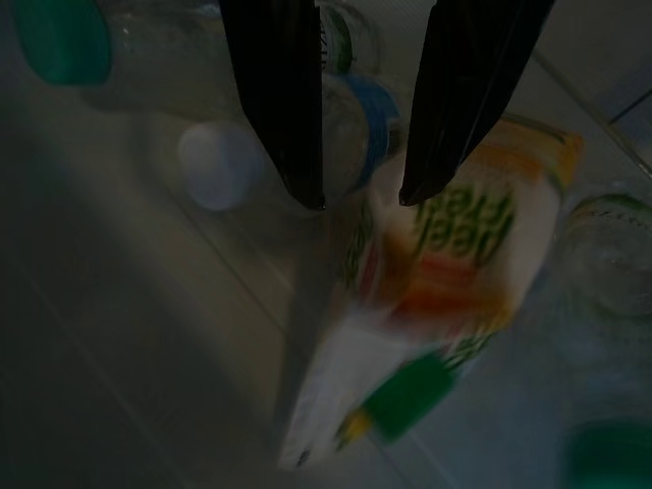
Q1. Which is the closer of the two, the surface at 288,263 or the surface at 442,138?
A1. surface at 442,138

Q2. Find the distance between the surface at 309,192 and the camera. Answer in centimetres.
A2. 9.2

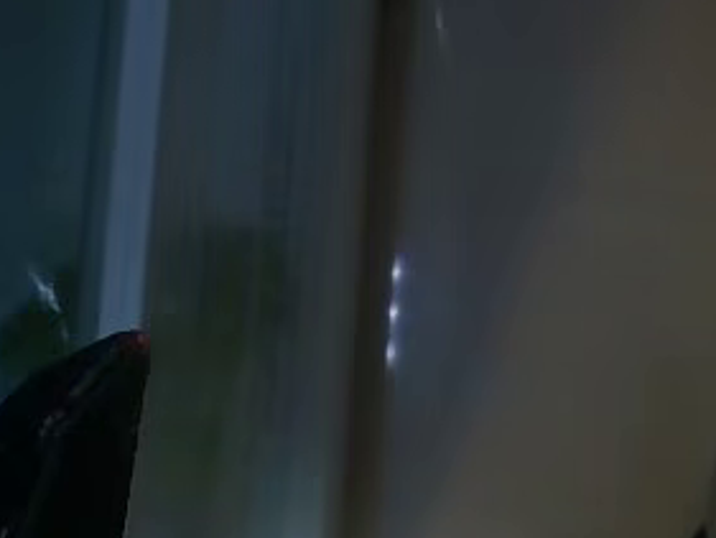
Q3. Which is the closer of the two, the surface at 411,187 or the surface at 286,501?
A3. surface at 286,501

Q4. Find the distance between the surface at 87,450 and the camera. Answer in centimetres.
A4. 9.1

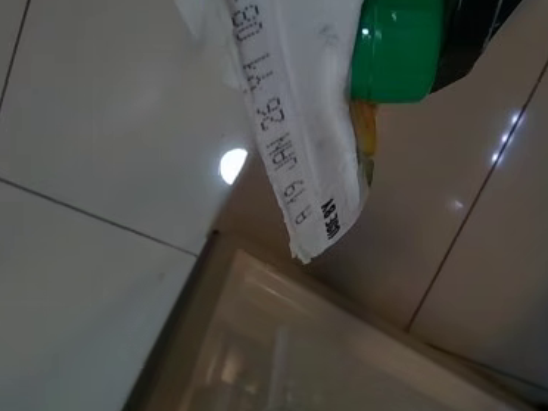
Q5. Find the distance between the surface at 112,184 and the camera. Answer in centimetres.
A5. 73.1

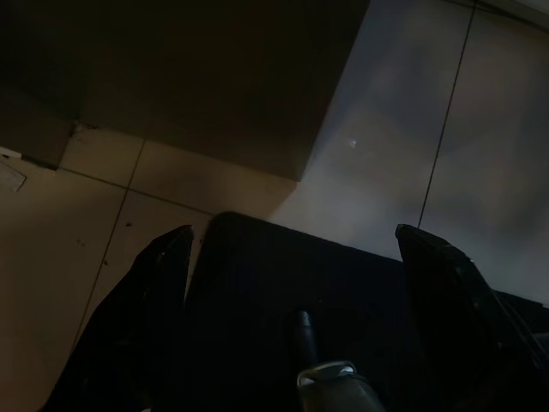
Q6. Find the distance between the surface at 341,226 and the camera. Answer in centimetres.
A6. 66.7

